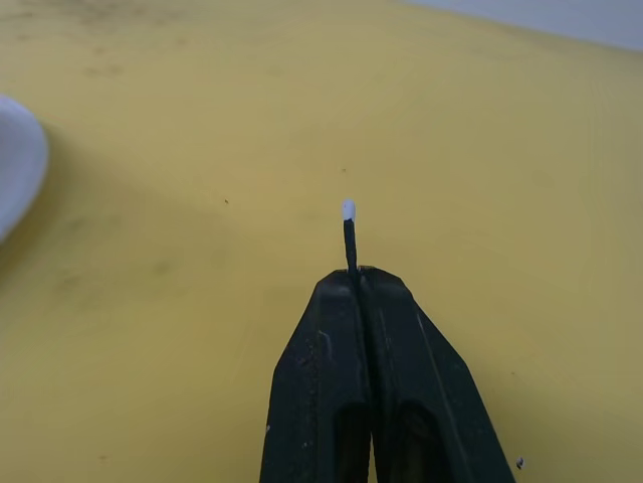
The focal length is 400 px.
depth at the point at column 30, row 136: 14cm.
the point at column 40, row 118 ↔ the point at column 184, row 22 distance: 11cm.
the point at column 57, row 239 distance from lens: 13cm.
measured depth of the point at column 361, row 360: 6cm.
